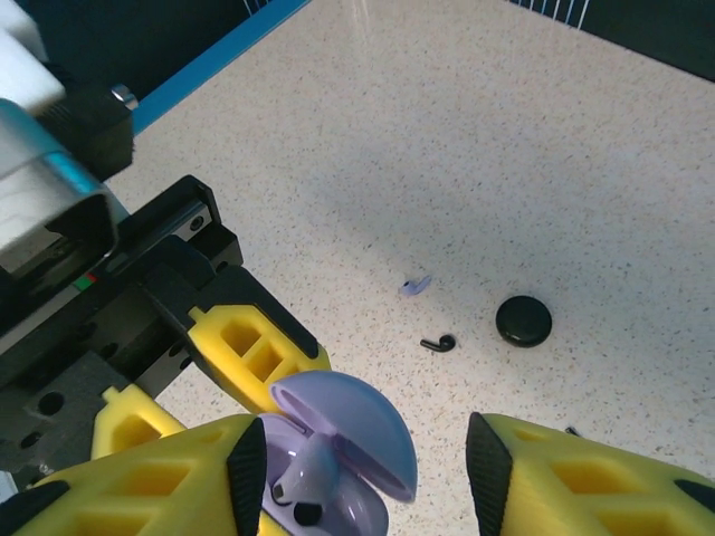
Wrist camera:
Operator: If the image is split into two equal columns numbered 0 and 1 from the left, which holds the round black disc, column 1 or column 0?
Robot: column 1
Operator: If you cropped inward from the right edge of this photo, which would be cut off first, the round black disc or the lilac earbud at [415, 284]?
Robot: the round black disc
